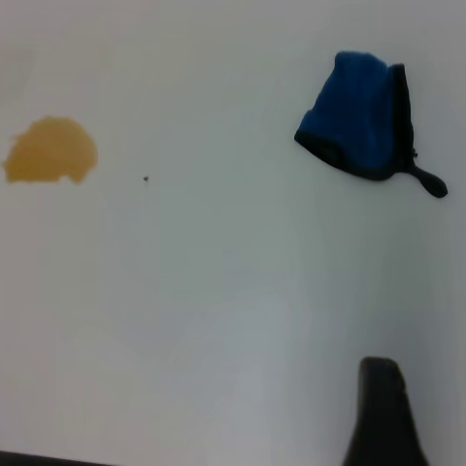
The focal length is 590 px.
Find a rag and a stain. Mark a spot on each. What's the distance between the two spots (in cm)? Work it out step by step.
Rag: pixel (360, 115), depth: about 51.9 cm
Stain: pixel (52, 150), depth: about 54.7 cm
Difference across the image: about 28.1 cm
Depth difference = 54.7 - 51.9 = 2.8 cm
Total distance = sqrt(difference across the image^2 + depth difference^2) = sqrt(28.1^2 + 2.8^2) = 28.2 cm
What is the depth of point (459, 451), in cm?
46.6
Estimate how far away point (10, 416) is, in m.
0.488
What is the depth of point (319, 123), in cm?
53.0
